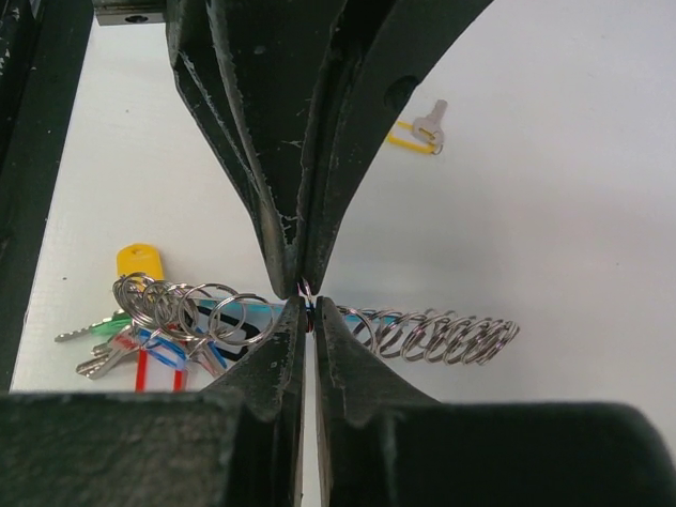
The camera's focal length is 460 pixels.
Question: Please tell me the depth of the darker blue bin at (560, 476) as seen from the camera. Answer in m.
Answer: Can't see any darker blue bin

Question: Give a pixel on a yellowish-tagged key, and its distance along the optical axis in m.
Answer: (419, 131), 0.361m

